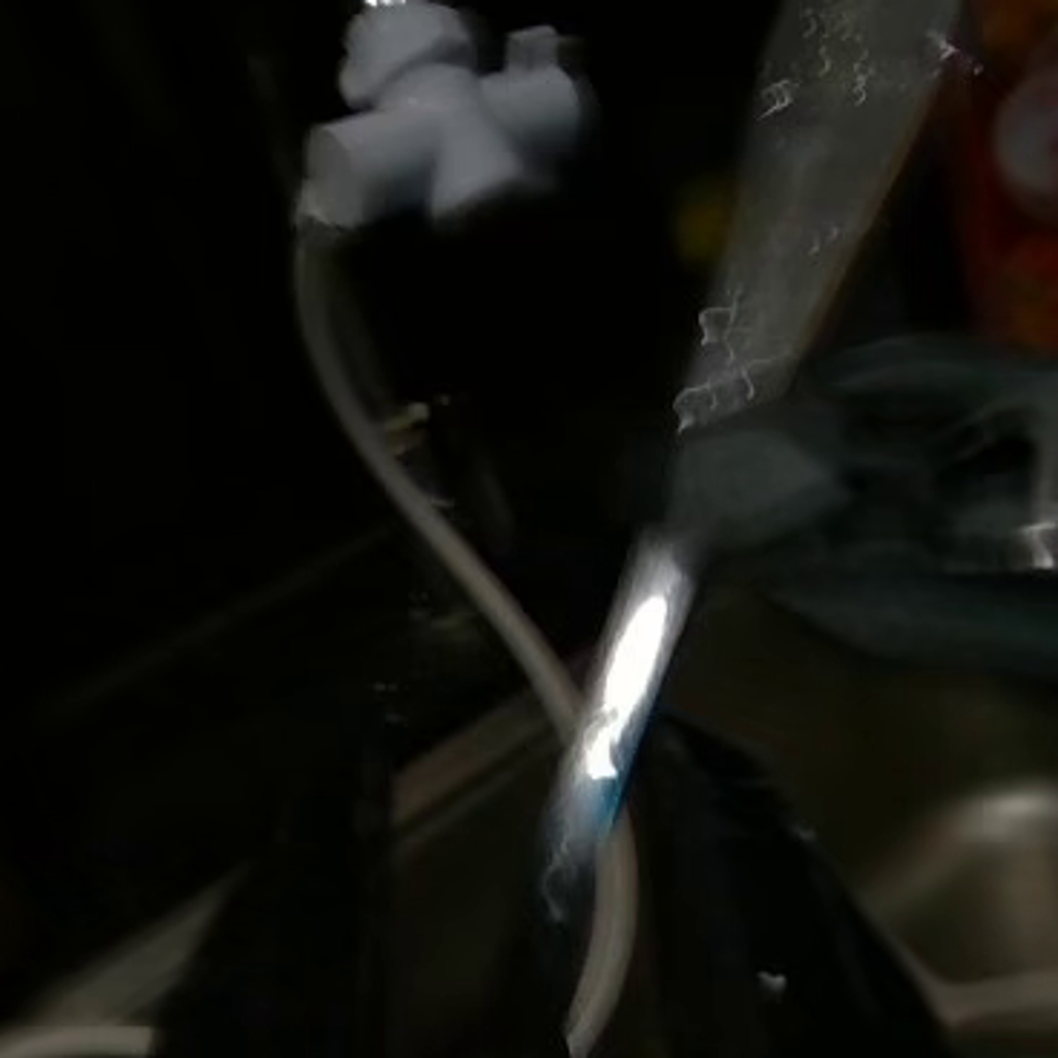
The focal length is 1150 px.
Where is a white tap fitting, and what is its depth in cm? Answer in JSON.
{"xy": [447, 139], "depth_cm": 33.3}
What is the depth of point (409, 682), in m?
0.55
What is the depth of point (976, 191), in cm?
57.6
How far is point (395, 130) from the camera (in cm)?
32.9
